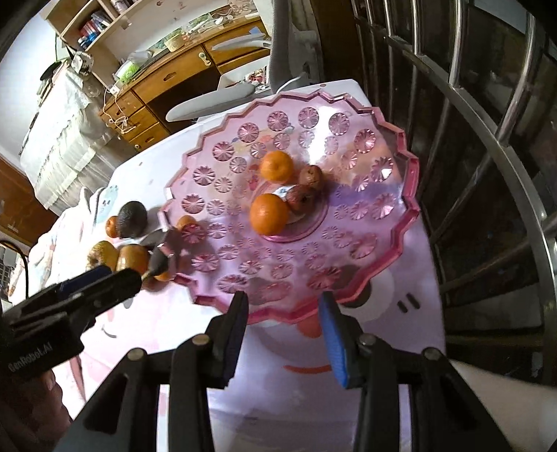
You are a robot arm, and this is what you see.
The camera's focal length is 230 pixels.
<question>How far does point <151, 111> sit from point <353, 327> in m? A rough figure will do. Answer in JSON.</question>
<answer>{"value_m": 1.48}</answer>
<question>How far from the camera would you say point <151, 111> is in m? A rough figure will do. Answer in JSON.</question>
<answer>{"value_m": 1.07}</answer>
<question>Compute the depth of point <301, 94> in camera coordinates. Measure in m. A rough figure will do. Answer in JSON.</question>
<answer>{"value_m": 0.25}</answer>
